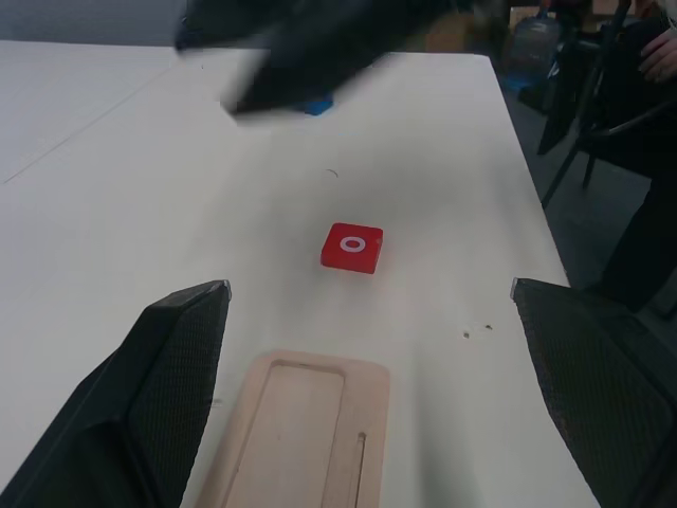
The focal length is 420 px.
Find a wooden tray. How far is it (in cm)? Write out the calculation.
Location: (302, 445)
Edge pixels: (227, 428), (384, 442)
Apparent size = √((384 − 227)² + (442 − 428)²) = 158 px
Actual size ≈ 6.7 cm
Depth = focal length × actual size / apparent size = 420 × 6.7 / 158 = 17.8 cm
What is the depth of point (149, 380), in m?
0.063
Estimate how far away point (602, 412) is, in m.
0.071
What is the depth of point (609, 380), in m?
0.069
